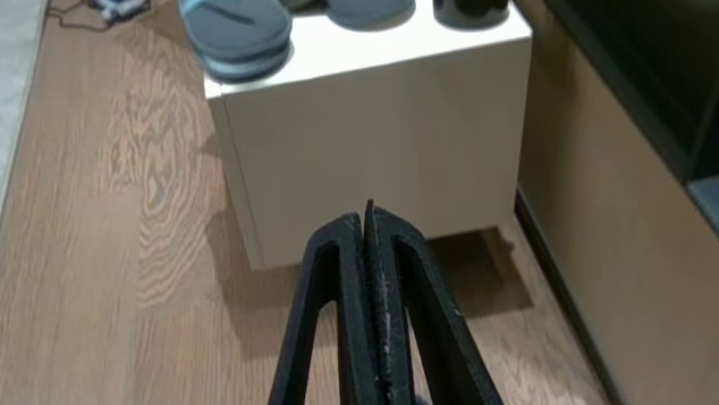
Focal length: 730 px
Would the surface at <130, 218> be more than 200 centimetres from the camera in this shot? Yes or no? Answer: no
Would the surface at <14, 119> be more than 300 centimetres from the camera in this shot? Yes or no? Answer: no
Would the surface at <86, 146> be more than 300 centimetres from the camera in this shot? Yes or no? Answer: no
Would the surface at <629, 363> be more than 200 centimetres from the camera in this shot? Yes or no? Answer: no
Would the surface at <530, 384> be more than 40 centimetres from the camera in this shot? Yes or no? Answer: yes
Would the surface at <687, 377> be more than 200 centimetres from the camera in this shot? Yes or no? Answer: no
